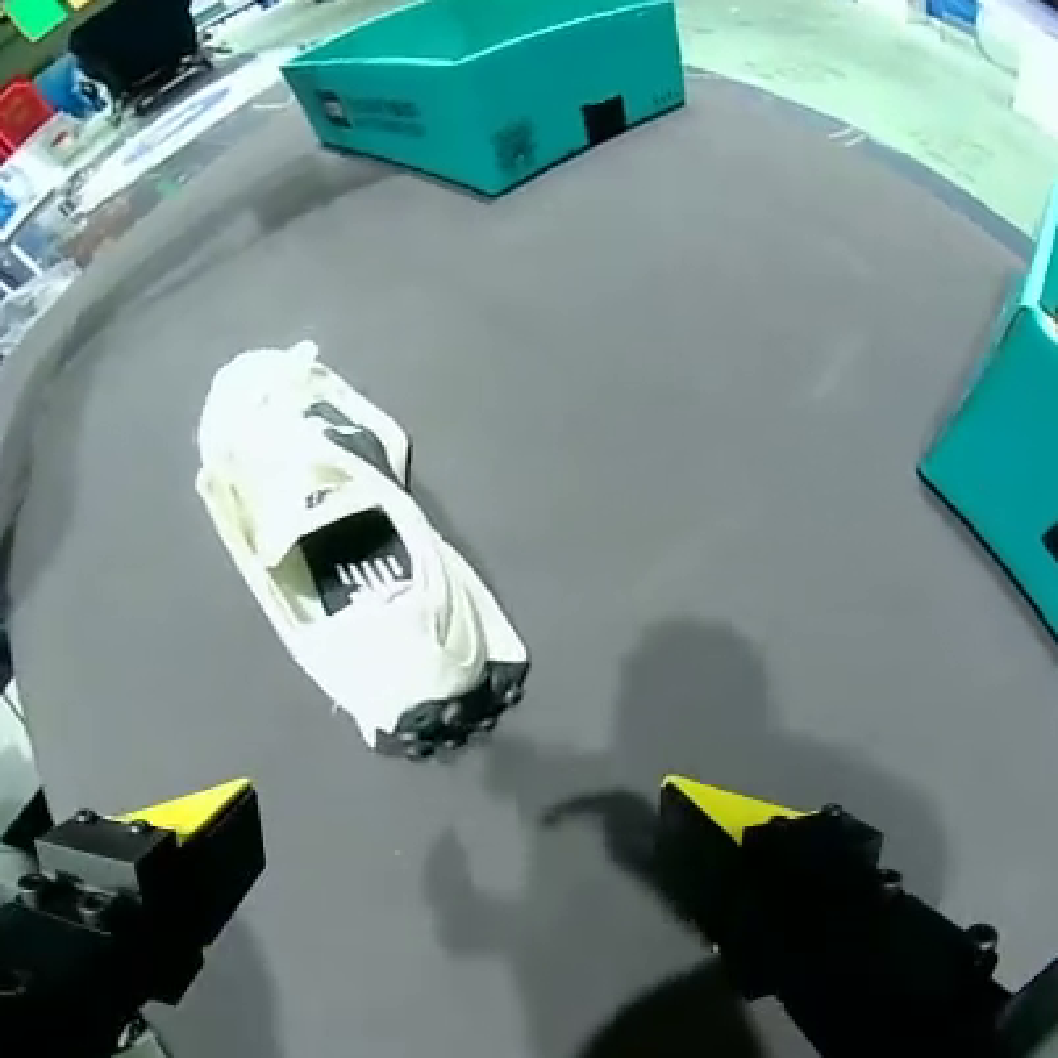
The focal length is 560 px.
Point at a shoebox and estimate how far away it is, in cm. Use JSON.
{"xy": [519, 114], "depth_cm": 34.1}
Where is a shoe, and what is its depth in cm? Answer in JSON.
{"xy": [380, 609], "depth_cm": 18.1}
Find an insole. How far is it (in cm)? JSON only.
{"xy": [356, 556], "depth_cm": 27.6}
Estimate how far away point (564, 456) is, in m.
0.307
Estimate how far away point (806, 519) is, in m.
0.255
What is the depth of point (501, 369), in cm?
34.0
